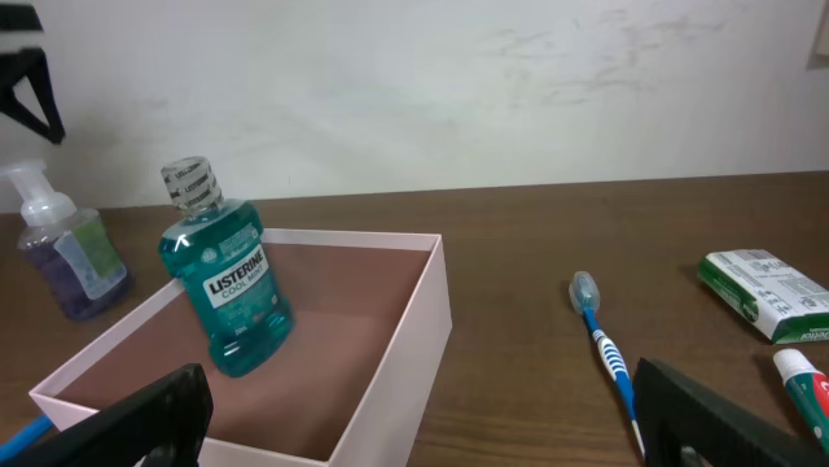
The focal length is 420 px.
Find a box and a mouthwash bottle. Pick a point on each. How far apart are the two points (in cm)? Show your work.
Box: pixel (775, 297), depth ≈ 30.5 cm
Mouthwash bottle: pixel (211, 252), depth ≈ 29.8 cm
Offset in the image plane ≈ 41.0 cm
Depth offset = 30.5 - 29.8 = 0.7 cm
Total distance = √(offset in the image plane² + depth offset²) = √(41.0² + 0.7²) = 41.0 cm
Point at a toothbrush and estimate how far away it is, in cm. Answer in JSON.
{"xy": [583, 286], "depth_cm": 35.8}
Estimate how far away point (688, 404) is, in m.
0.075
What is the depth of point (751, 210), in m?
0.469
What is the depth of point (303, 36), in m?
0.566
